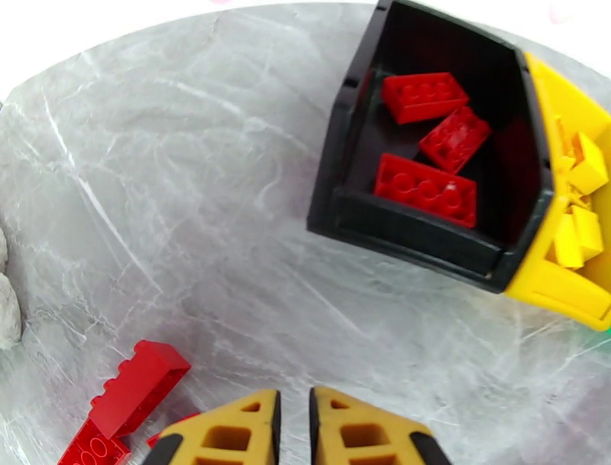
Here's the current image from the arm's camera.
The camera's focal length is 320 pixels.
The black bin near [339, 154] is how far from the camera in inches? Answer: Around 5.6 inches.
How far back from the lens is the counter near [229, 190] in inches? Answer: Around 8.1 inches.
Do you think the surface at [287, 55] or the yellow bin near [561, 287] is closer to the camera? Answer: The yellow bin near [561, 287].
Estimate how far from the lens the surface at [410, 259] is. Measure in inches. Answer: Around 6.2 inches.
